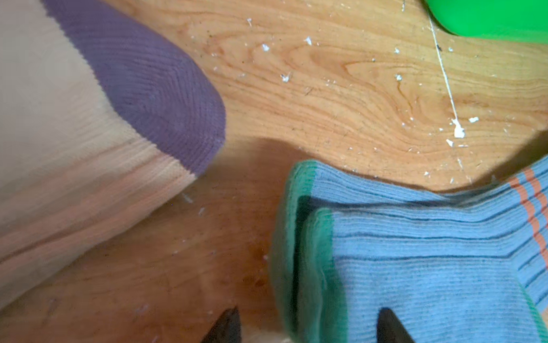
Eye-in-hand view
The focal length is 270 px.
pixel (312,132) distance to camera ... 0.141 m
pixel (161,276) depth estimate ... 0.111 m
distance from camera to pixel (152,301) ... 0.109 m
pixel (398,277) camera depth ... 0.124 m
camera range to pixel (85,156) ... 0.105 m
